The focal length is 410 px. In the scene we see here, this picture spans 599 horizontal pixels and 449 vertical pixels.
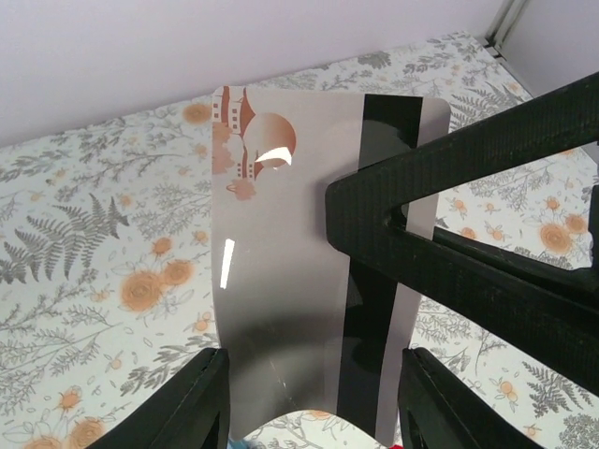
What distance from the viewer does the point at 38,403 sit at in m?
0.383

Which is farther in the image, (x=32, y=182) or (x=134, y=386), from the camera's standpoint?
(x=32, y=182)

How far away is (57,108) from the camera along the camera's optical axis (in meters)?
0.522

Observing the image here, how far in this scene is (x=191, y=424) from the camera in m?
0.068

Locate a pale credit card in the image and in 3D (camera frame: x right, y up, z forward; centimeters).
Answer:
(284, 235), at (-0.4, -0.3, 9.9)

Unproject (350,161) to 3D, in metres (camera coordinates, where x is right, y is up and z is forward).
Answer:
(0.012, 0.015, 0.094)

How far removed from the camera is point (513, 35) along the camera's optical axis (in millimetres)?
706

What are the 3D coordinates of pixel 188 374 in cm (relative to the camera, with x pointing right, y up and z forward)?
(-2.1, -2.9, 7.8)

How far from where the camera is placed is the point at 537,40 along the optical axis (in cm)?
66.5

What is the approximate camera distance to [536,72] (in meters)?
0.682

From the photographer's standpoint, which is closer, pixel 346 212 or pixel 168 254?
pixel 346 212

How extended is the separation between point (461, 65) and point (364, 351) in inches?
26.91

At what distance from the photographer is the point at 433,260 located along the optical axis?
8.3cm

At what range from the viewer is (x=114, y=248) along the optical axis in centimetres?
46.6

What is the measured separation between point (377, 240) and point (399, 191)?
1.2 cm

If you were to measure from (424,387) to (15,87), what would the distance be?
57.4 centimetres

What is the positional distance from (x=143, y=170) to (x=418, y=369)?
1.654 feet

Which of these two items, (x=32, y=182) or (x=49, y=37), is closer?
(x=49, y=37)
